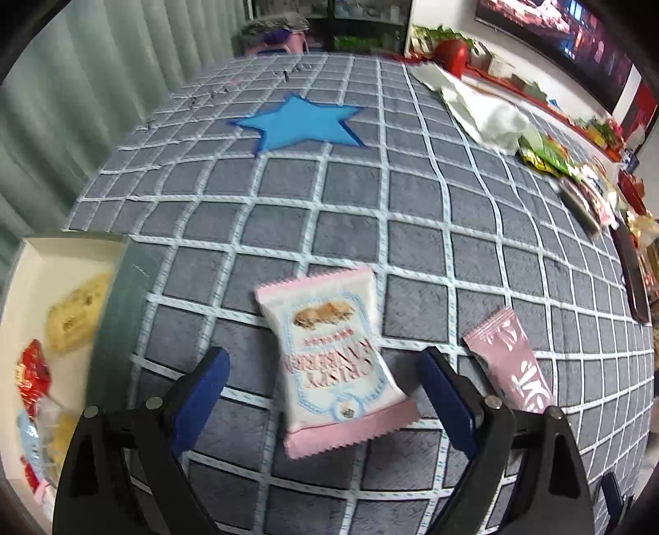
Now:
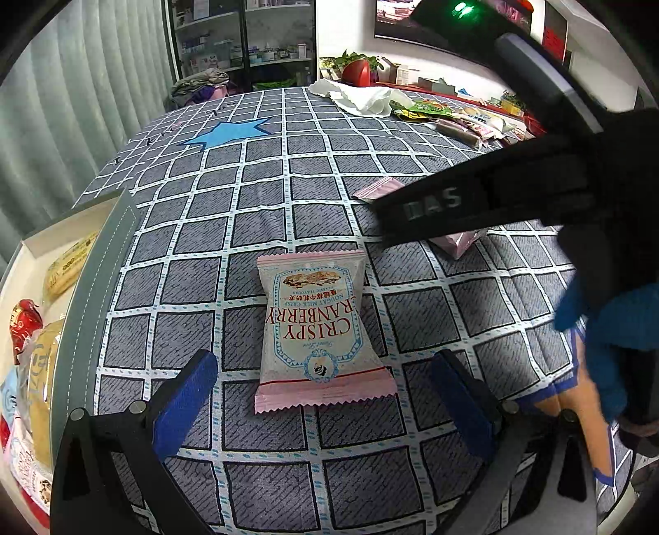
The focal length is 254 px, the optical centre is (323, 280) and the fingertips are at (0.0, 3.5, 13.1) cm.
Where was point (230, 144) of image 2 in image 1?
[300, 155]
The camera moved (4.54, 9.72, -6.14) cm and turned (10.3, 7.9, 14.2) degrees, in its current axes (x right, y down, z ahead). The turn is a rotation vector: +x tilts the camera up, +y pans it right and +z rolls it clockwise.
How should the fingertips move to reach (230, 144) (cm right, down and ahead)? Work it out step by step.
In image 1: (300, 155)
Lens distortion: too large to triangulate
Depth ≈ 22.9 cm
Right of the camera ≈ -9.9 cm
Down from the camera ≈ -14.5 cm
Offset = (right, down, depth) - fingertips = (-9.9, -14.5, 22.9) - (0.0, 3.5, 13.1) = (-9.9, -18.0, 9.8) cm
Would closing now pinch that exact spot? no
